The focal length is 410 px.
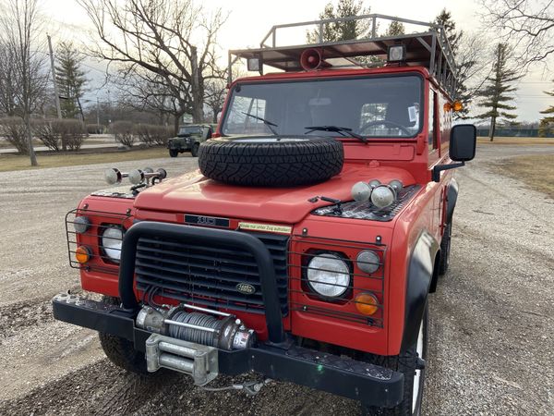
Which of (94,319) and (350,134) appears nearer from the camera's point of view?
(94,319)

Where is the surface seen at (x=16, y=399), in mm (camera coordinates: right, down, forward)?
(-1818, 1335, 2879)

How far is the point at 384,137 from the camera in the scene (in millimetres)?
3291

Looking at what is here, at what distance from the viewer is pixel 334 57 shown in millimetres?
4297

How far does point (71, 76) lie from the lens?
56.9m

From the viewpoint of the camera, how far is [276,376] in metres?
2.01

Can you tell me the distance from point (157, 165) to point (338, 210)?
17.2 meters

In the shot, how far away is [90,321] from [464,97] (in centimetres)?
3014

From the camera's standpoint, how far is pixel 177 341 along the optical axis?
6.93ft

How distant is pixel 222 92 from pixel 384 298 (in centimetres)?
2734

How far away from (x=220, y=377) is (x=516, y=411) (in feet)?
6.92

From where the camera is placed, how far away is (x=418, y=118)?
3.27 metres

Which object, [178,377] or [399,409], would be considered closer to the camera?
[399,409]

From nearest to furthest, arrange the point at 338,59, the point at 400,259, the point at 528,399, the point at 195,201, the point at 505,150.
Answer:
1. the point at 400,259
2. the point at 195,201
3. the point at 528,399
4. the point at 338,59
5. the point at 505,150

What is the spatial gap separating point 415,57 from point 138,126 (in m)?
29.1

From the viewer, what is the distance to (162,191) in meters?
2.51

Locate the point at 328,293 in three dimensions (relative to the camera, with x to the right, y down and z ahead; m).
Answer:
(0.26, 0.43, 2.08)

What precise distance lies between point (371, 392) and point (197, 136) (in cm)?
2194

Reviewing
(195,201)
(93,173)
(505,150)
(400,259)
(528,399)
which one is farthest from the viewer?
(505,150)

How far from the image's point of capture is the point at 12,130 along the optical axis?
85.8 ft

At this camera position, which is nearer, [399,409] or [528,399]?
[399,409]

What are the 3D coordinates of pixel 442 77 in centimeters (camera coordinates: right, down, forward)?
(183, -144, 457)

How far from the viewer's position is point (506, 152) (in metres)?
30.1
